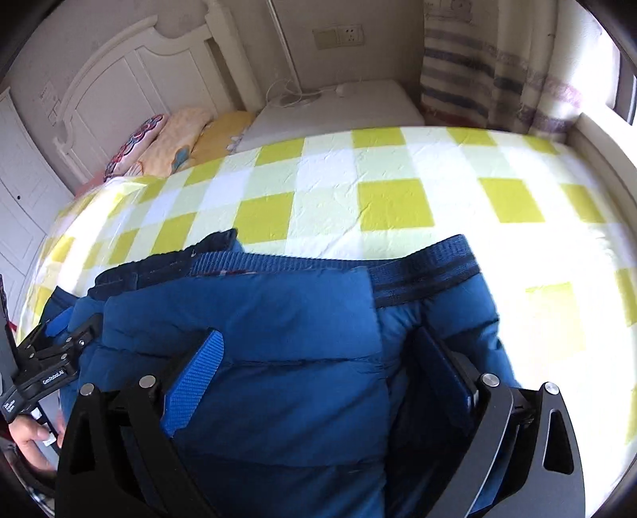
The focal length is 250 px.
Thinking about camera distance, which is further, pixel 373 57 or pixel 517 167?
pixel 373 57

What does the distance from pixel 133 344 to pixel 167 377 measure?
0.255ft

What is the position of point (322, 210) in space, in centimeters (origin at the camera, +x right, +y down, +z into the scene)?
(0.2, -4.1, 18.9)

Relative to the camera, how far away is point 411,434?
79mm

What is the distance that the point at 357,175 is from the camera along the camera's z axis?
0.203 meters

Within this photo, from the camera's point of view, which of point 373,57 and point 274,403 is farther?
point 373,57

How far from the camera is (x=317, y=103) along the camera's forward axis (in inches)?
25.40

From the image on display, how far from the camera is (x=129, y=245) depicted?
0.239 metres

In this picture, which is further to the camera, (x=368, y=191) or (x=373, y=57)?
(x=373, y=57)

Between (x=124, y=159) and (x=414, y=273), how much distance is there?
95.4cm

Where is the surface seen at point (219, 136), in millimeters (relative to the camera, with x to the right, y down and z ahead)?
(-335, -423, 694)

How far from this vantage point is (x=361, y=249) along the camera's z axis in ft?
0.527

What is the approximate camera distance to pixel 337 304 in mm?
103

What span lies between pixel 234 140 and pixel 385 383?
78.5 cm

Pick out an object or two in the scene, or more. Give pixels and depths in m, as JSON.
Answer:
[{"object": "jacket", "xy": [278, 351], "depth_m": 0.101}]

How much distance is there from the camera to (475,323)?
8.8cm

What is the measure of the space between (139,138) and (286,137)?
584 millimetres

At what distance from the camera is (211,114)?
800 mm
